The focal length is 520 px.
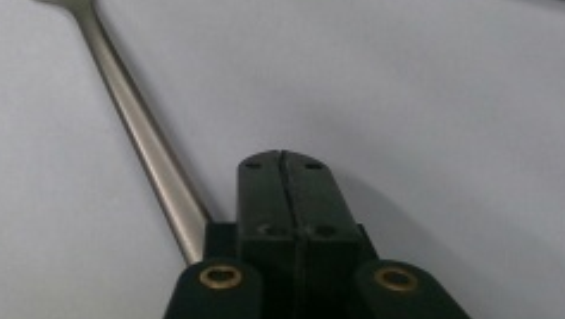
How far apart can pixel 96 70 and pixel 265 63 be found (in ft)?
0.13

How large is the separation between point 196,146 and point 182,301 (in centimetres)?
5.4

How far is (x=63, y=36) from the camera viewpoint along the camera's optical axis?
0.12 metres

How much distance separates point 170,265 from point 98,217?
0.02m

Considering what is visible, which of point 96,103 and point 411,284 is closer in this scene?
point 411,284

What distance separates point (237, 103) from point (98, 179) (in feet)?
0.11

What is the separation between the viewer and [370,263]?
0.242 feet

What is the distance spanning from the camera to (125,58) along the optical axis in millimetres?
116

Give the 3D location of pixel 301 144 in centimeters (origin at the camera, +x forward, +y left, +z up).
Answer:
(11.5, -0.4, 0.3)

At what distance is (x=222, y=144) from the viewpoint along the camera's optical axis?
0.371 feet

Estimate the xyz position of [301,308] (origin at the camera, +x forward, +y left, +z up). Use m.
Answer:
(0.074, -0.002, -0.021)

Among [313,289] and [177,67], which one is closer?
[313,289]

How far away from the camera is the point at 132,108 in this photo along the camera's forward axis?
0.11 meters

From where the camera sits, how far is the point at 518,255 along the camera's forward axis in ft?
0.37

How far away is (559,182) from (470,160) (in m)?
0.02

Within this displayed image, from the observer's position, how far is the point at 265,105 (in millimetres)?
116

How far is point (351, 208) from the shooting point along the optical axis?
11.2cm

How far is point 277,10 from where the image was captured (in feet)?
0.40

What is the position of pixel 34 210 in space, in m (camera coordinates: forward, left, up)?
(0.107, 0.053, -0.011)

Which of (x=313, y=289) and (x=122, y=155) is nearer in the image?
(x=313, y=289)

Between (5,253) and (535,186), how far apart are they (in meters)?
0.11
